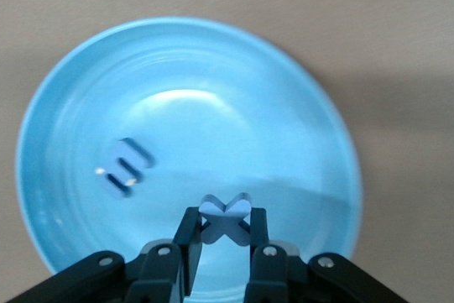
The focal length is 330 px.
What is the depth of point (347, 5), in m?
0.179
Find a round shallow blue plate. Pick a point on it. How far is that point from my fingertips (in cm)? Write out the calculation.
Where the fingertips would meet: pixel (224, 239), depth ~ 16.4 cm
Round shallow blue plate: pixel (207, 112), depth ~ 19.5 cm
Ahead = object depth - fingertip depth = 19.5 - 16.4 = 3.1 cm
Right of the fingertips ~ -1.2 cm
Down from the fingertips ~ -6.5 cm
Straight-line distance = sqrt(ahead**2 + right**2 + down**2) = sqrt(3.1**2 + (-1.2)**2 + (-6.5)**2) = 7.3 cm
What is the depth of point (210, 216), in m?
0.150
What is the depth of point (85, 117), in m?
0.201
